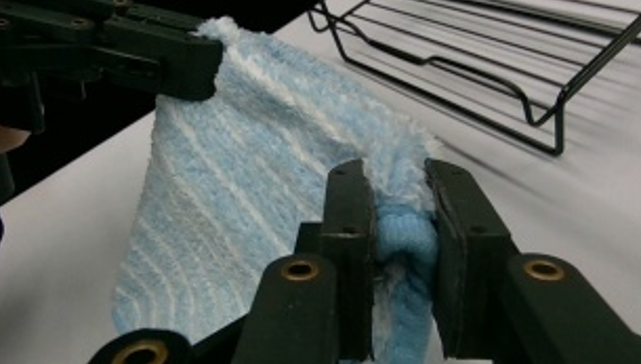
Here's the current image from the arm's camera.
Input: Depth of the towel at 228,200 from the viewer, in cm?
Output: about 15.7 cm
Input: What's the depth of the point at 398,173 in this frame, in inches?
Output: about 4.1 in
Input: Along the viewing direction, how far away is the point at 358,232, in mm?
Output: about 76 mm
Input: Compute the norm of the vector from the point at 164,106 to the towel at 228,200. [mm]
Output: about 52 mm
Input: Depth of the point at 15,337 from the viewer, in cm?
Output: about 28.7 cm
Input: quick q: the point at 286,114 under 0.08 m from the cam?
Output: nope
